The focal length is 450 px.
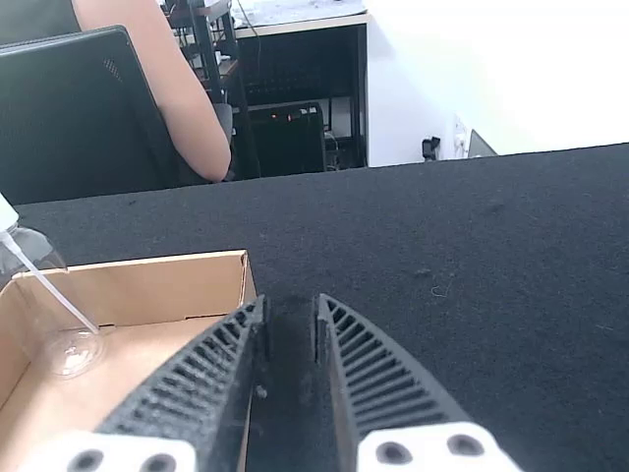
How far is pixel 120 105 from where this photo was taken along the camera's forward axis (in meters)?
0.49

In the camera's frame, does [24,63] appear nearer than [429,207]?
No

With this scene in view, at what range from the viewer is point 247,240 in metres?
0.35

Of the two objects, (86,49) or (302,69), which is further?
(302,69)

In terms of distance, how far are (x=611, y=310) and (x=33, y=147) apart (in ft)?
1.89

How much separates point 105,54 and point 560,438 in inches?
19.72

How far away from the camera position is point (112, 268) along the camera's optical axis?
0.26 metres

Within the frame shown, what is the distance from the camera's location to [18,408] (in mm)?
257

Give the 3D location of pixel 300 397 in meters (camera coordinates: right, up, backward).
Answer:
(-0.004, -0.087, -0.236)

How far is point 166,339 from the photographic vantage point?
0.915 feet

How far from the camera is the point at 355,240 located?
32.7cm

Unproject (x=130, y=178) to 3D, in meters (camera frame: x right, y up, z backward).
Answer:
(-0.214, 0.065, -0.541)

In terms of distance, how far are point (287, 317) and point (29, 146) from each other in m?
0.42

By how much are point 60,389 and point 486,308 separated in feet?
0.83

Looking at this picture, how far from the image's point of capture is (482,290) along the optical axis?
0.891 ft

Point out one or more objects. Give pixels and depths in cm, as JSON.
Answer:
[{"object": "box", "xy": [148, 285], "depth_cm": 27.0}]

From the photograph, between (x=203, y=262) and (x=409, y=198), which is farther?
(x=409, y=198)

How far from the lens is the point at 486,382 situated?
0.742ft
